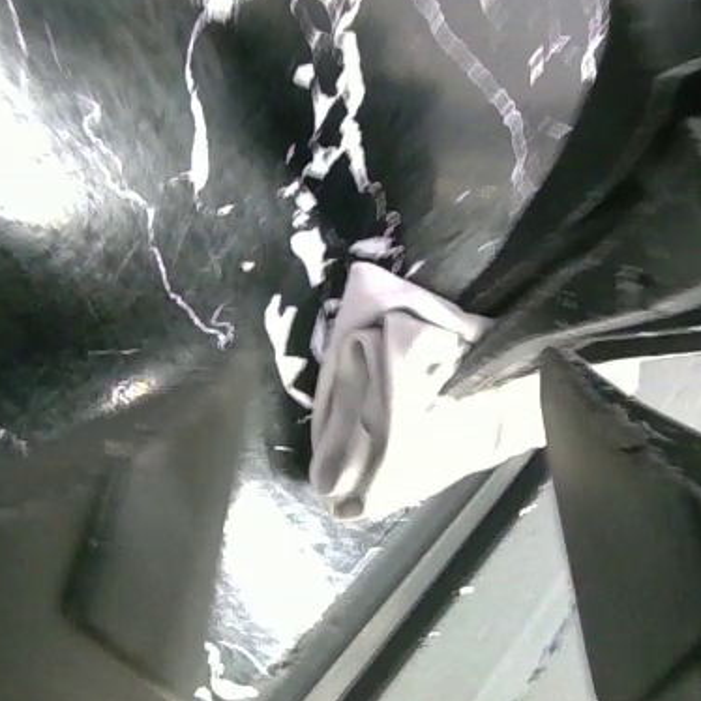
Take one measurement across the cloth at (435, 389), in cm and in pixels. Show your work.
Real size ≈ 5.3 cm
Endpoints: (392, 513), (463, 311)
Apparent size = √((463 − 392)² + (513 − 311)²) = 214 px
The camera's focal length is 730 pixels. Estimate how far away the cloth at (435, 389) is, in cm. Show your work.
Distance from the camera = focal length × real size / apparent size = 730 × 5.3 / 214 = 18.1 cm
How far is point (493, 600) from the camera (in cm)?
24.9
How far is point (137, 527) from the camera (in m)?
0.086
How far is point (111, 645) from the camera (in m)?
0.079
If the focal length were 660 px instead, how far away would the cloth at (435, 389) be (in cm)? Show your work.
Distance from the camera = focal length × real size / apparent size = 660 × 5.3 / 214 = 16.3 cm
